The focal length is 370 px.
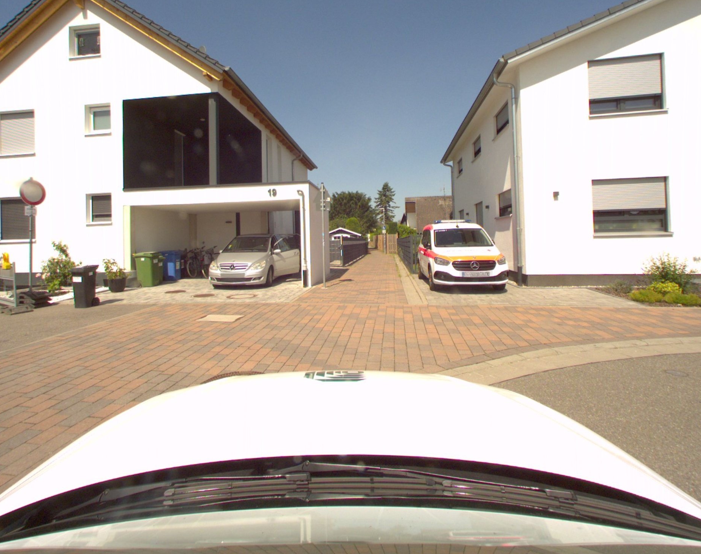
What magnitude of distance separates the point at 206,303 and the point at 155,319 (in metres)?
1.52

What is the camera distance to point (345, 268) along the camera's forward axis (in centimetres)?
1727

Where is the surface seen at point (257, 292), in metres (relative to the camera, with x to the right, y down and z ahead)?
(-2.48, 0.38, 9.61)

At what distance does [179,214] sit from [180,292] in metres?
5.95

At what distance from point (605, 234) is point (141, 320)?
10702 mm

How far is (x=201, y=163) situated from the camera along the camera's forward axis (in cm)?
1495

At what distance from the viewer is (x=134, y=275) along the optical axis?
11.3m

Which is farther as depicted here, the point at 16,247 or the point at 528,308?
the point at 16,247

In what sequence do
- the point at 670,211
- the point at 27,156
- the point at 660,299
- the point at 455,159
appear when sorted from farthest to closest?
the point at 455,159 > the point at 27,156 > the point at 670,211 > the point at 660,299

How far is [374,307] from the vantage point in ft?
24.2

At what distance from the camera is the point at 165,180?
13185 millimetres

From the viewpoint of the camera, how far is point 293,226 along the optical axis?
66.1 ft

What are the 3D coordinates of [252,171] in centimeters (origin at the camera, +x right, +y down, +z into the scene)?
(-417, -437, 1476)

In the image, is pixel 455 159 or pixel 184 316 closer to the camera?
pixel 184 316

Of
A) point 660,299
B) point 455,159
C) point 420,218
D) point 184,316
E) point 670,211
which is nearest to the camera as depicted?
point 184,316

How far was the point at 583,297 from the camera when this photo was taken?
812cm

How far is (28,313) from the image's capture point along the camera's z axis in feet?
24.8

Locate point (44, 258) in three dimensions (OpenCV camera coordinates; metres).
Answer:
(-9.92, -0.58, 11.29)

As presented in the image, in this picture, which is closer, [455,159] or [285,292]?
[285,292]

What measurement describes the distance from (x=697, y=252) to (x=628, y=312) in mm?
4503

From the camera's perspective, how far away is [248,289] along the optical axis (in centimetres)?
1020

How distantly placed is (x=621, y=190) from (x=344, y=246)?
11.6m

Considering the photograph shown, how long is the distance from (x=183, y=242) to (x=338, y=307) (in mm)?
9971
